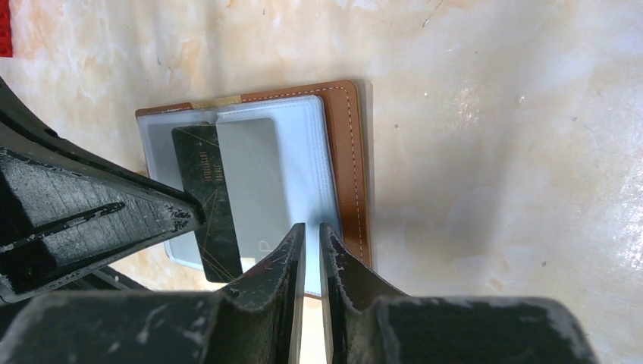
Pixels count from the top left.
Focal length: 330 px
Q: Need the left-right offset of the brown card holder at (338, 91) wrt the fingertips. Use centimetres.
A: right: 1.1 cm
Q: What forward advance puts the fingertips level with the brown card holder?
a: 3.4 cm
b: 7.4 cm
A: a
